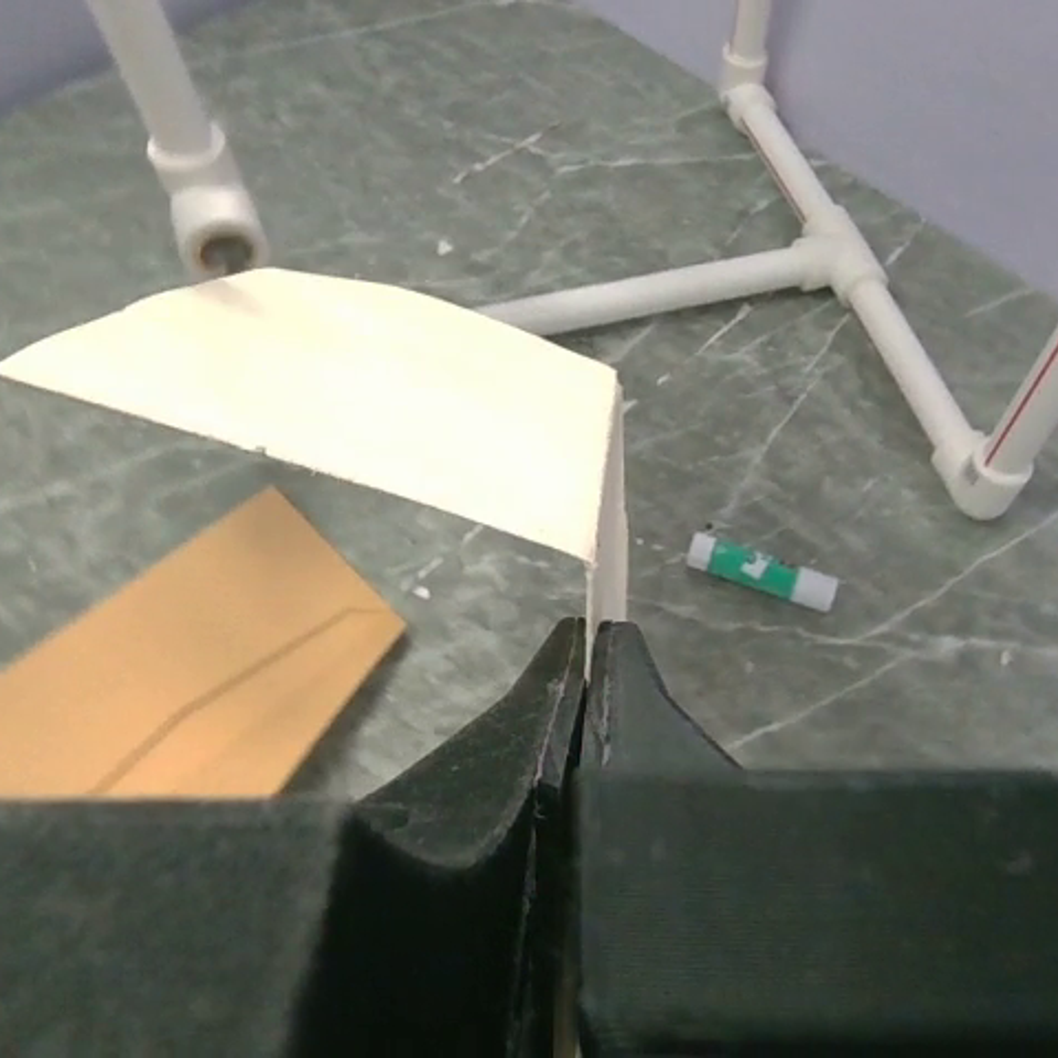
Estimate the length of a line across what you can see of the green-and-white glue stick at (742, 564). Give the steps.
Actual size ≈ 8.0 cm
Edge pixels: (691, 547), (833, 597)
Size in the image = √((833 − 691)² + (597 − 547)²) = 151 px
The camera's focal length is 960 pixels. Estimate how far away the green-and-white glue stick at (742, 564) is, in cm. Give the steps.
Distance = focal length × actual size / size in the image = 960 × 8.0 / 151 = 50.9 cm
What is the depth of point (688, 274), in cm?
61.1
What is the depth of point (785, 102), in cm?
72.5
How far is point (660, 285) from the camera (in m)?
0.607
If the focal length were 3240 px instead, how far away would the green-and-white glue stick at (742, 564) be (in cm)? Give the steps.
Distance = focal length × actual size / size in the image = 3240 × 8.0 / 151 = 171.7 cm
